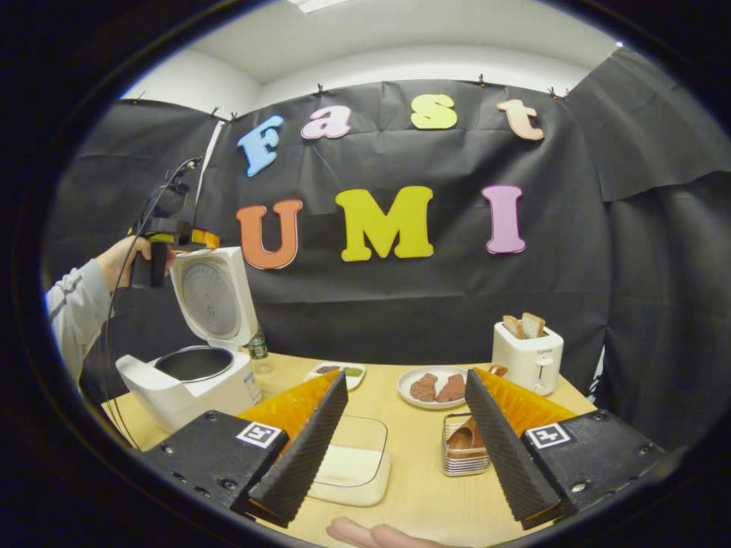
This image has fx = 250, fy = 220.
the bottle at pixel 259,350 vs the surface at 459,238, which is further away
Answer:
the surface at 459,238
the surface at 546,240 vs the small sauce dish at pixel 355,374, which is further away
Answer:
the surface at 546,240
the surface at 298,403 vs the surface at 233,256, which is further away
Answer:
the surface at 233,256
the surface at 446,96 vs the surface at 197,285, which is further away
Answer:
the surface at 446,96
